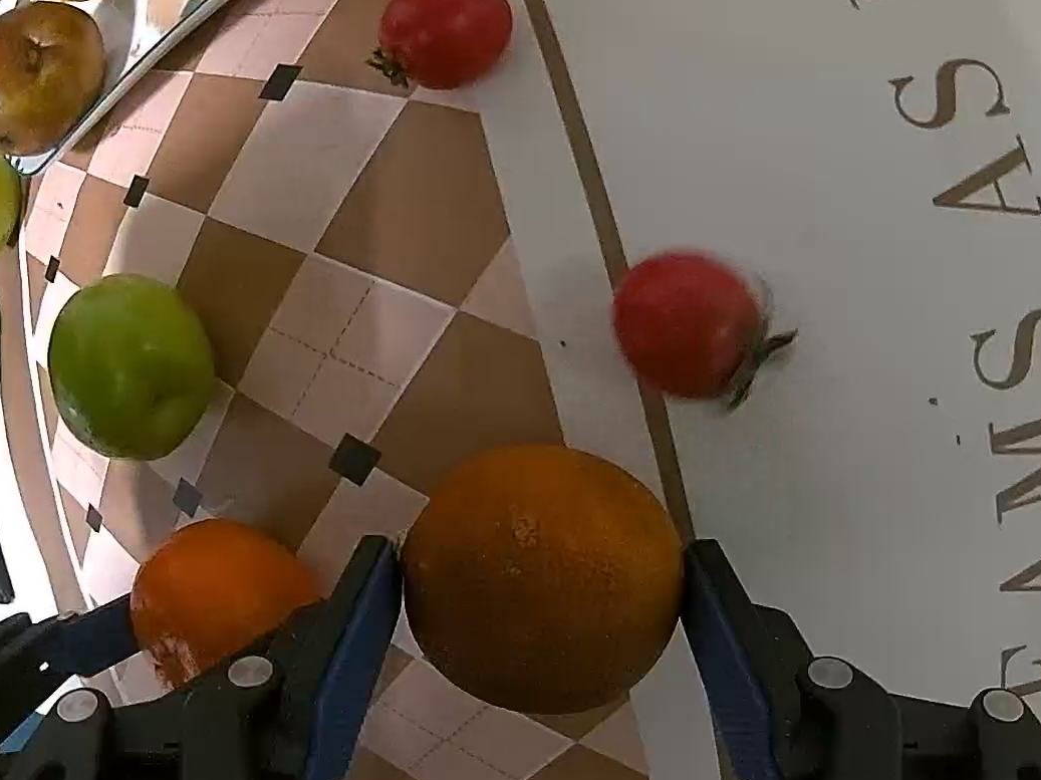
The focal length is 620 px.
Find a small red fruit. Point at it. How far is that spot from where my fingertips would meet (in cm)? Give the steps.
Where the fingertips would meet: at (543, 563), depth: about 12.9 cm
Small red fruit: at (690, 323), depth: about 11.8 cm
Ahead = object depth - fingertip depth = 11.8 - 12.9 = -1.1 cm
Right of the fingertips: about 2.8 cm
Down from the fingertips: about -5.0 cm
Distance = sqrt(ahead^2 + right^2 + down^2) = sqrt((-1.1)^2 + 2.8^2 + (-5.0)^2) = 5.8 cm
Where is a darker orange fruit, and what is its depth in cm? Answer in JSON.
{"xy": [221, 581], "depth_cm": 14.2}
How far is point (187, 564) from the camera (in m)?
0.143
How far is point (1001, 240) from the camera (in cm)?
10.6
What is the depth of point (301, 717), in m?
0.069
